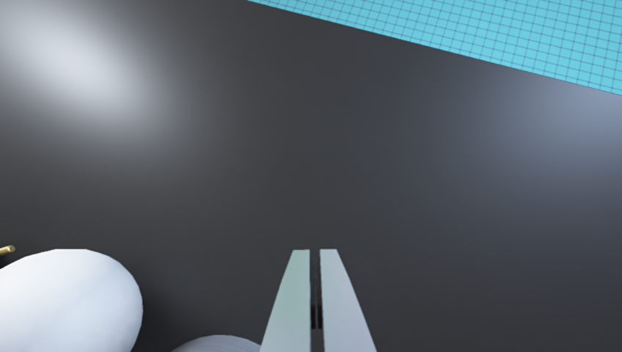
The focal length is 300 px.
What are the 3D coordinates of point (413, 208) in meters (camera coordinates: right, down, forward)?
(0.061, 0.019, 0.181)

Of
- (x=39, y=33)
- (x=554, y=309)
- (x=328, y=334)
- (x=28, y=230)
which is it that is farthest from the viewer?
(x=39, y=33)

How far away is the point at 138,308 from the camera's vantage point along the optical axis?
0.154m

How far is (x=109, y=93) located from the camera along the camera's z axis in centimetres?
21.8

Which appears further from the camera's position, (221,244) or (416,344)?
(221,244)

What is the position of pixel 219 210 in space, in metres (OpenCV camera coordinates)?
(-0.057, 0.021, 0.191)

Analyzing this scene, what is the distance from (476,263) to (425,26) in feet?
3.234

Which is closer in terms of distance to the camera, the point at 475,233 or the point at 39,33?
the point at 475,233

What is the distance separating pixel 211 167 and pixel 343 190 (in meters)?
0.087

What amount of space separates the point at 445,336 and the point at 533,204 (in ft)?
0.299

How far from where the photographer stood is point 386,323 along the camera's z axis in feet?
0.550

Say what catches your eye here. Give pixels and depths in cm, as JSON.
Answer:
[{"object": "ball", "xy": [68, 303], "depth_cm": 12.5}]

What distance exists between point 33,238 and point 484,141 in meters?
0.293

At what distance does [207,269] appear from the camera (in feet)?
0.599

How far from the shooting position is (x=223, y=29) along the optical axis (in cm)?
22.3

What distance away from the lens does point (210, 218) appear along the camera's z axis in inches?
7.47

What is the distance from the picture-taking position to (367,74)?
0.205m

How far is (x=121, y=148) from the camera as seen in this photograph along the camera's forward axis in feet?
0.677
